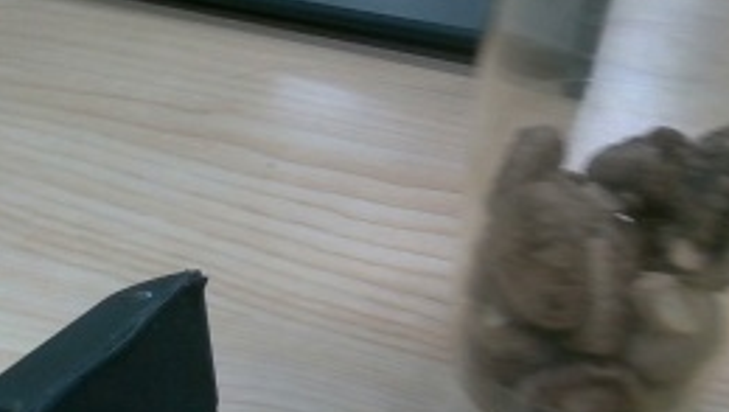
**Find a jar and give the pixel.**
(646, 248)

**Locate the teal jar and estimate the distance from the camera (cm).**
Teal jar not found.

